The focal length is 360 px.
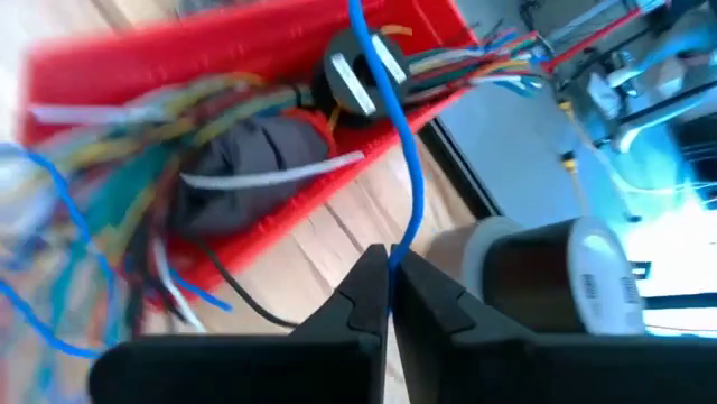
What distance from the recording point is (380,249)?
98mm

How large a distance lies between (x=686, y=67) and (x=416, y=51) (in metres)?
3.131

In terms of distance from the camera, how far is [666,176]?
122.46 inches

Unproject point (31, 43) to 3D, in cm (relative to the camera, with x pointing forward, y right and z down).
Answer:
(21.3, -19.3, -9.2)

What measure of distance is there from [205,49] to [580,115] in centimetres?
296.4

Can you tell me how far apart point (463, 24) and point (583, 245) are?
0.198 meters

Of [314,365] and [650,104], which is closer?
[314,365]

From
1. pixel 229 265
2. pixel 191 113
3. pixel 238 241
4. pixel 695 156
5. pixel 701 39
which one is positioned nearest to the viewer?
pixel 229 265

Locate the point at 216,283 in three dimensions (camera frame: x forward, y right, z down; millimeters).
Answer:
(144, -56, 34)

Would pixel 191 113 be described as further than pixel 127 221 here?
Yes

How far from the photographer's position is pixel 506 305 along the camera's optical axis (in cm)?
27.5

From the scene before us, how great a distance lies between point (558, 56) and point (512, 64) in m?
2.728

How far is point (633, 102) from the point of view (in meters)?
2.692

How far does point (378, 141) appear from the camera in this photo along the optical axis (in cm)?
22.6

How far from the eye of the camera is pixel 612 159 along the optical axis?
2706mm

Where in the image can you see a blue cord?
(411, 161)

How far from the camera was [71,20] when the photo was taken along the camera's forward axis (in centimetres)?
22.8

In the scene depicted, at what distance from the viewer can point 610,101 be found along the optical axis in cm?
263.4
